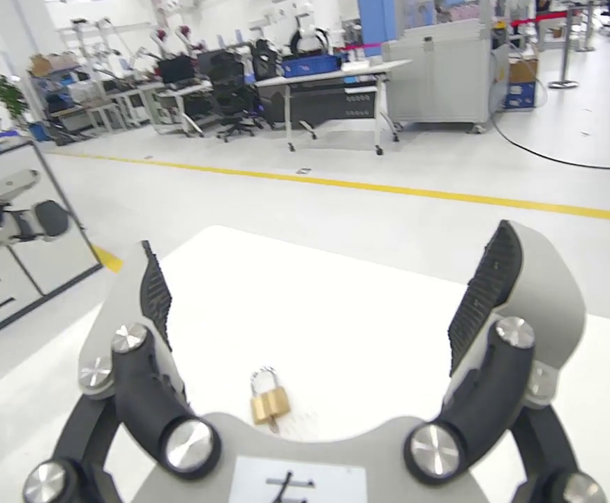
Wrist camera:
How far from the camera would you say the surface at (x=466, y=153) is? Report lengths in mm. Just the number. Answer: 2582
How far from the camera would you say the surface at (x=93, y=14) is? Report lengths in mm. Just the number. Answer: 5620
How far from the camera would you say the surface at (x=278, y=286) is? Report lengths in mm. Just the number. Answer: 610
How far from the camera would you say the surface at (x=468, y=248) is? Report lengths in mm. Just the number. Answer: 1689
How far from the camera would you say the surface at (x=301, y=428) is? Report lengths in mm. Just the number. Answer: 395
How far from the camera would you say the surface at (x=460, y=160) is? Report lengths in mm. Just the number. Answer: 2528
